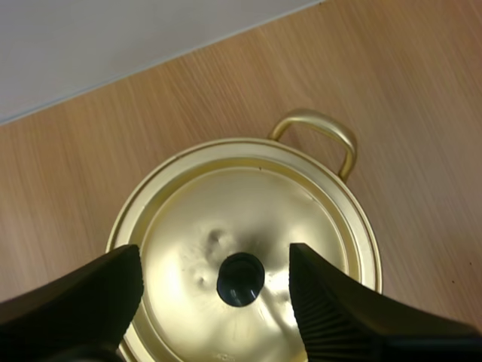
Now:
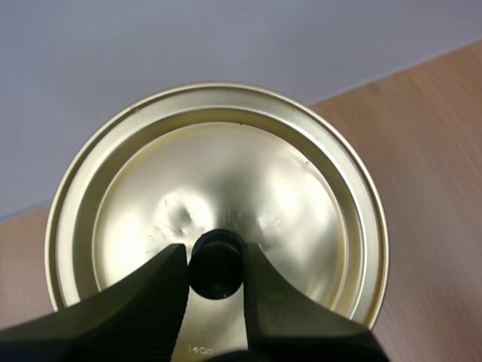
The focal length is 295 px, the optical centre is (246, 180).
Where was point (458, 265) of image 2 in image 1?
out of view
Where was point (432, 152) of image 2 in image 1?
[467, 61]
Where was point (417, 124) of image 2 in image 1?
[450, 22]
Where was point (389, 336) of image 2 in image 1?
[394, 291]
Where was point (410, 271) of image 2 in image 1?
[425, 213]
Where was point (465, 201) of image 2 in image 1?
out of view
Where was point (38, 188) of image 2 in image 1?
out of view
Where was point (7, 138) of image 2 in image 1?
out of view
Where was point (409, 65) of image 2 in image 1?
out of view
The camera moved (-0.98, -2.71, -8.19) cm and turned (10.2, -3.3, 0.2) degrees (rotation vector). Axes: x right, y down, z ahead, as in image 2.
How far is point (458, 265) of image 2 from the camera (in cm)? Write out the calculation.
In image 1: out of view, so can't triangulate
Depth by eye ≈ 30.2 cm
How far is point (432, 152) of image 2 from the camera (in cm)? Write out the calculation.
In image 1: (467, 61)
Lens distortion: small
Without the rotation = (467, 61) rotated by (-10.2, 3.3, -0.2) degrees = (481, 114)
Shift in x = 481 − 432 = 49 px
Pixels from centre = 481 − 246 = 235 px
Depth = (focal length × move right − pixels from centre × move ahead) / shift = (295 × (-0.98) − 235 × (-8.19)) / 49 = (-289.1 − (-1924.65)) / 49 = 1635.55 / 49 = 33.4 cm
